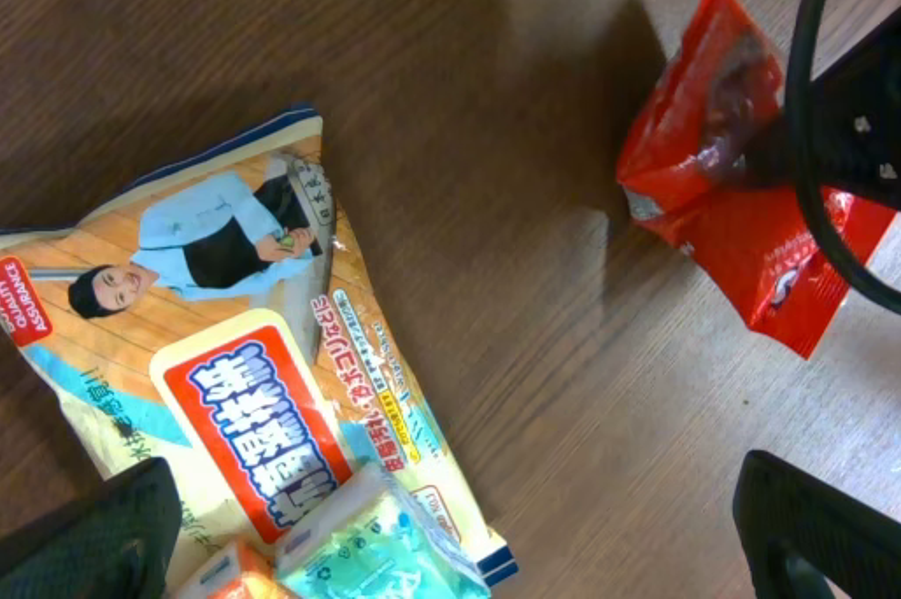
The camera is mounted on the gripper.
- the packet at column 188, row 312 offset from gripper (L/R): 9 cm left
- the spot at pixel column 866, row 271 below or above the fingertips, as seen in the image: above
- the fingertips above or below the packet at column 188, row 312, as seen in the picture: below
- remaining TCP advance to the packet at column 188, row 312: 10 cm
